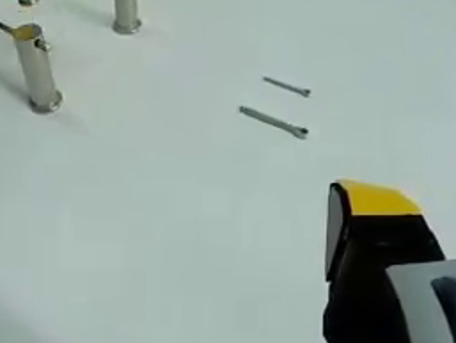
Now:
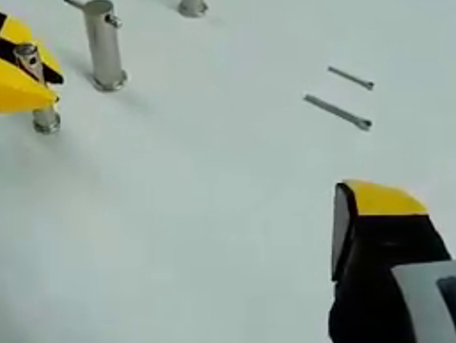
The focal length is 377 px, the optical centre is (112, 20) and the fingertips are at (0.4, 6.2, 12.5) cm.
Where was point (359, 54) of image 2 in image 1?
[299, 60]
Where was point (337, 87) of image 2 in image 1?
[272, 97]
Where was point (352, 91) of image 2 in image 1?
[287, 99]
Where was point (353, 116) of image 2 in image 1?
[289, 125]
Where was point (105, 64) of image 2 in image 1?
[39, 86]
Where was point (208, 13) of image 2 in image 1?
[143, 29]
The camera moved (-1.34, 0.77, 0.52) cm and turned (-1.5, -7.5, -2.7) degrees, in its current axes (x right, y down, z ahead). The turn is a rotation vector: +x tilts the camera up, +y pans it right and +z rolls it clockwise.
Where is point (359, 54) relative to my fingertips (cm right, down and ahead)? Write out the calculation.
Same point in image 1: (299, 60)
Lens distortion: too large to triangulate
Depth ~ 25.7 cm
Right of the camera ~ 19.9 cm
Down from the camera ~ 2.7 cm
From the fingertips = (right, down, depth) - fingertips = (19.9, 2.7, 25.7) - (0.4, 6.2, 12.5) = (19.5, -3.5, 13.2) cm
Between the fingers? no
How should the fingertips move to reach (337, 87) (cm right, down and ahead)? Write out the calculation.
Same point in image 1: (272, 97)
Lens distortion: too large to triangulate
Depth ~ 23.4 cm
Right of the camera ~ 16.2 cm
Down from the camera ~ 4.8 cm
From the fingertips = (right, down, depth) - fingertips = (16.2, 4.8, 23.4) - (0.4, 6.2, 12.5) = (15.8, -1.4, 10.9) cm
Between the fingers? no
